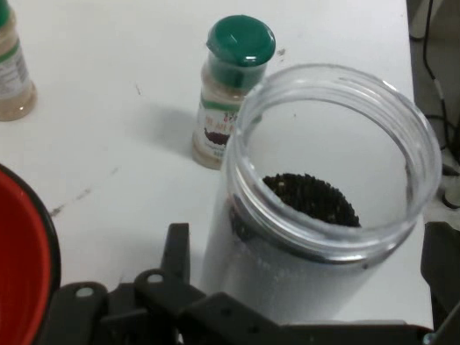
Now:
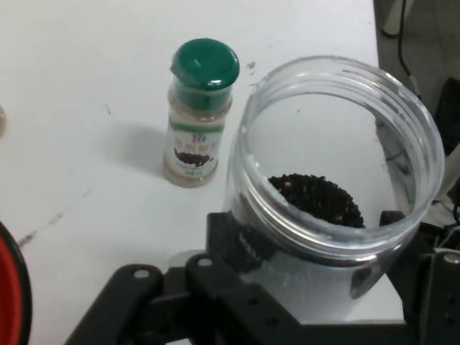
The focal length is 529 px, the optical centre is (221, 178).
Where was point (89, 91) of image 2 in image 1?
[119, 71]
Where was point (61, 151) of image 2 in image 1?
[90, 128]
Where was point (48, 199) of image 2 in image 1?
[76, 175]
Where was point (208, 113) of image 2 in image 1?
[241, 91]
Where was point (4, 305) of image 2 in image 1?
[33, 271]
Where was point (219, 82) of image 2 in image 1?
[255, 58]
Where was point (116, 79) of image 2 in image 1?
[146, 60]
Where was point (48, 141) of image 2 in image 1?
[78, 118]
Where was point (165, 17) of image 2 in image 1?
[196, 2]
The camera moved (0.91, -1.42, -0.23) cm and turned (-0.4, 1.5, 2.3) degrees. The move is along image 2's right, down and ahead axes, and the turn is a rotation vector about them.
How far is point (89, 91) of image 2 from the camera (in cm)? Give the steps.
In image 1: (119, 71)
Lens distortion: small
Corrected for the turn = (119, 71) rotated by (0.4, -1.5, -2.3) degrees = (100, 71)
Shift in y = 71 - 91 = -20 px
Pixels from centre = 71 - 178 = -107 px
Depth = (focal length * move down - pixels from centre * move ahead) / shift = (529 * (-1.42) - (-107) * (-0.23)) / (-20) = (-751.18 - 24.61) / (-20) = -775.79 / (-20) = 38.8 cm
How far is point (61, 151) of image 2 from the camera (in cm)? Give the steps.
In image 1: (90, 128)
Lens distortion: small
Corrected for the turn = (90, 128) rotated by (0.4, -1.5, -2.3) degrees = (73, 130)
Shift in y = 130 - 151 = -21 px
Pixels from centre = 130 - 178 = -48 px
Depth = (focal length * move down - pixels from centre * move ahead) / shift = (529 * (-1.42) - (-48) * (-0.23)) / (-21) = (-751.18 - 11.04) / (-21) = -762.22 / (-21) = 36.3 cm
